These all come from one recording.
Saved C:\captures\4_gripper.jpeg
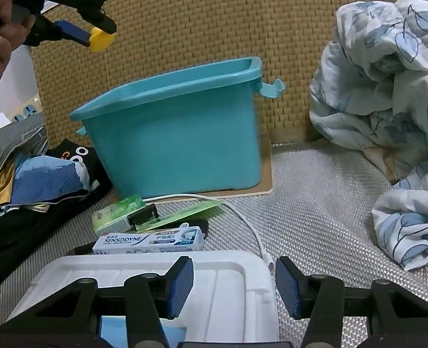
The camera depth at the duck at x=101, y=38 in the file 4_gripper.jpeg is 11 in.
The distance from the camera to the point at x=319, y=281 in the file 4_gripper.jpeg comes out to 3 in.
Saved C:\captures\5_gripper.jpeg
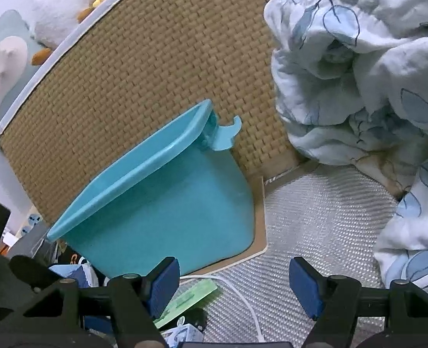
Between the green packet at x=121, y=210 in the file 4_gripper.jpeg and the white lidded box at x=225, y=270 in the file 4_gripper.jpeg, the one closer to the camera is the white lidded box.
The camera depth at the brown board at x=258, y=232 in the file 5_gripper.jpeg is 14 in.
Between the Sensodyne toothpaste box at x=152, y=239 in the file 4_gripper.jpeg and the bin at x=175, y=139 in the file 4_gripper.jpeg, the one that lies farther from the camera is the bin.
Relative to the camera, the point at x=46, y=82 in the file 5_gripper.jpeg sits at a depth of 20 in.
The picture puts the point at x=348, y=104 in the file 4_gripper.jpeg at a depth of 14 in.
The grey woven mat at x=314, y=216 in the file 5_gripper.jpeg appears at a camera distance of 12 in.
